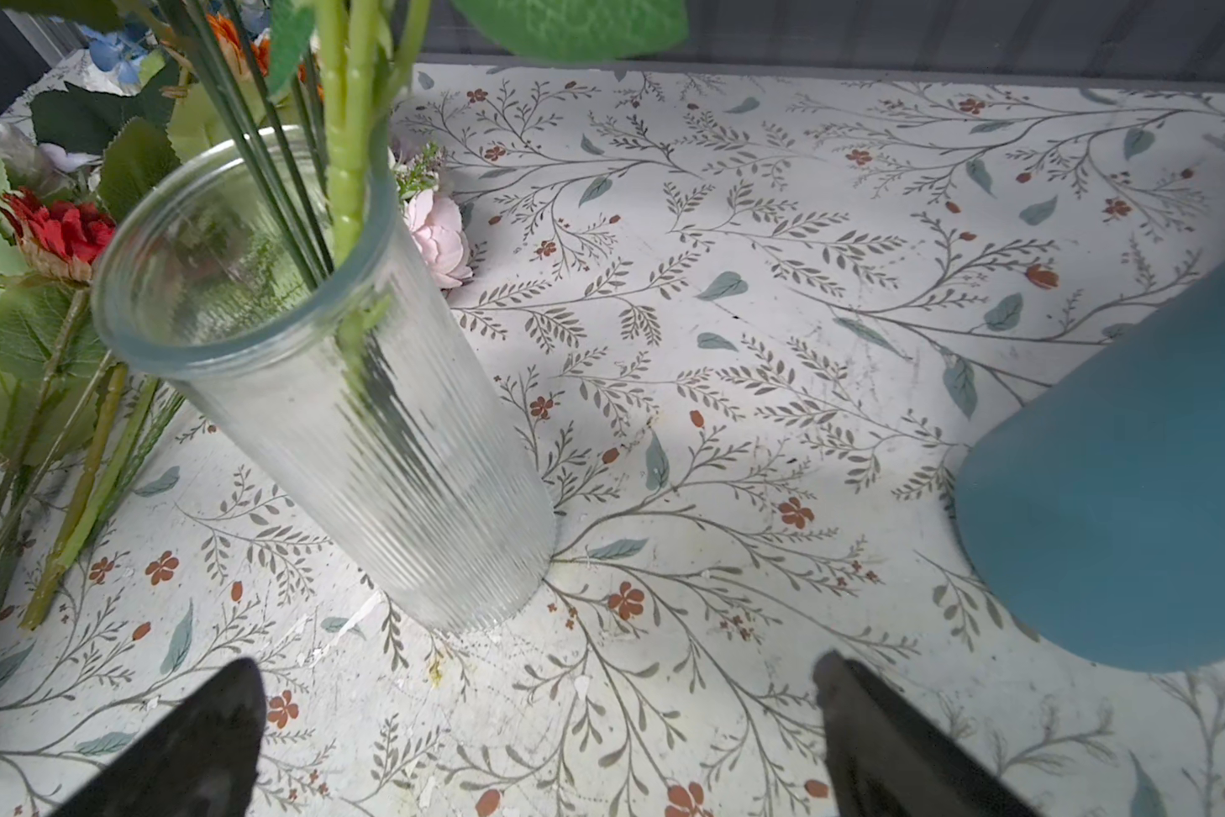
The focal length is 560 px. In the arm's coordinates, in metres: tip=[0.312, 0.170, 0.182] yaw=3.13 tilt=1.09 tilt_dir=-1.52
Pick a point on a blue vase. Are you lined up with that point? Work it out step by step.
Blue vase: at (1166, 504)
Spot straight below the gripper: (602, 760)
Offset right in the picture ≈ 0.169 m
Offset up in the picture ≈ 0.052 m
Picture right, in the arm's axes = (cos(yaw), sin(yaw)) = (cos(3.13), sin(3.13)) = (-1.000, 0.012)
Picture up, in the arm's axes = (-sin(yaw), cos(yaw)) = (-0.012, -1.000)
Move = offset right × picture right + offset up × picture up = 0.169 × (-1.000, 0.012) + 0.052 × (-0.012, -1.000) = (-0.170, -0.050) m
Target = tip + move = (0.312, 0.170) + (-0.170, -0.050) = (0.142, 0.120) m
Length of the move = √((-0.170)² + (-0.050)²) = 0.177 m
Lined up (within 0.02 m)? 0.177 ≥ 0.02, so no
